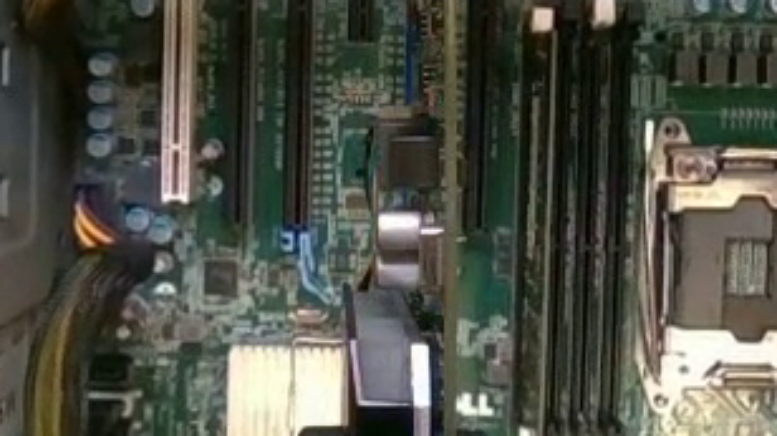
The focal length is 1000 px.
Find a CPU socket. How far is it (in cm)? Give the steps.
Position in the image: (753, 250)
Edge pixels: (745, 387), (753, 147)
Span in the image = √((753 − 745)² + (387 − 147)²) = 240 px
Real span ≈ 8.3 cm
Distance from the camera = focal length × real span / span in the image = 1000 × 8.3 / 240 = 34.6 cm
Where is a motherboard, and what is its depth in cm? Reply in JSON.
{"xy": [730, 81], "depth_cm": 34.0}
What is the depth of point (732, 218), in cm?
34.2
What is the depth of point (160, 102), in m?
0.340
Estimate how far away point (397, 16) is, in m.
0.340
